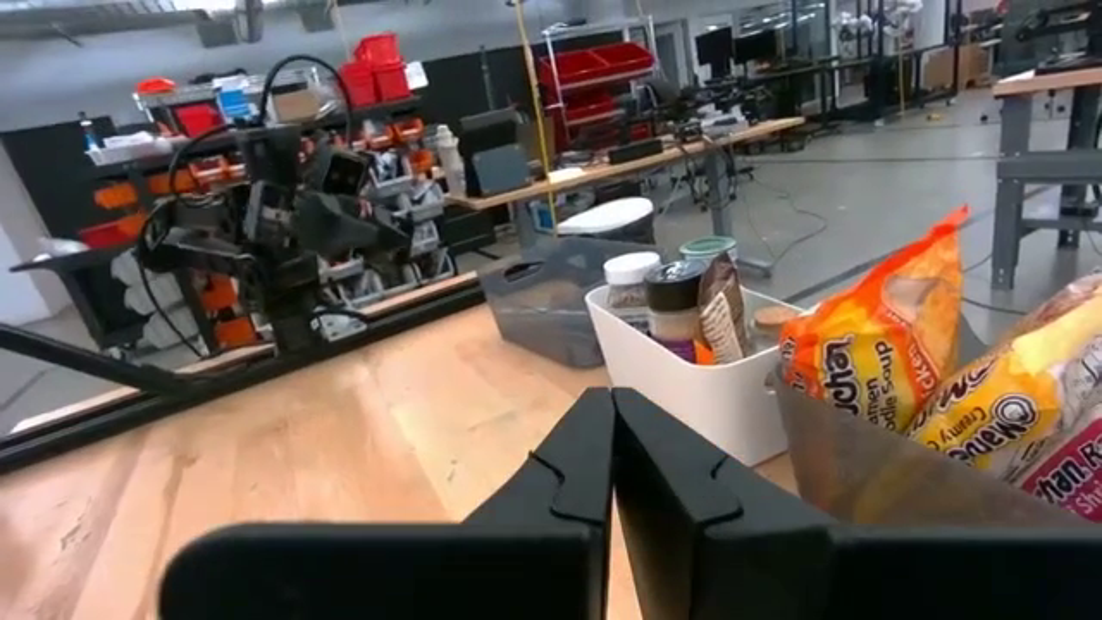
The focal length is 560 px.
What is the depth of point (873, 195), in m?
3.623
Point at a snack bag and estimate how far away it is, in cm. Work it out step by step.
Pixel: (1004, 410)
Opposite edges: (997, 345), (1070, 436)
Apparent span = √((1070 - 997)² + (436 - 345)²) = 117 px
Actual span ≈ 4.0 cm
Distance = focal length × actual span / apparent span = 560 × 4.0 / 117 = 19.1 cm
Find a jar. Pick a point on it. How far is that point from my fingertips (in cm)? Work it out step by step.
Where the fingertips would meet: pixel (607, 409), depth ≈ 10.9 cm
Jar: pixel (675, 278), depth ≈ 37.2 cm
Ahead = object depth - fingertip depth = 37.2 - 10.9 = 26.3 cm
Right of the fingertips ≈ 7.1 cm
Down from the fingertips ≈ -4.3 cm
Total distance = √(ahead² + right² + down²) = √(26.3² + 7.1² + (-4.3)²) = 27.6 cm
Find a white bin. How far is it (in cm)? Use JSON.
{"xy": [717, 396], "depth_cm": 33.6}
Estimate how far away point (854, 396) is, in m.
0.259
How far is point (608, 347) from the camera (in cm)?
44.2
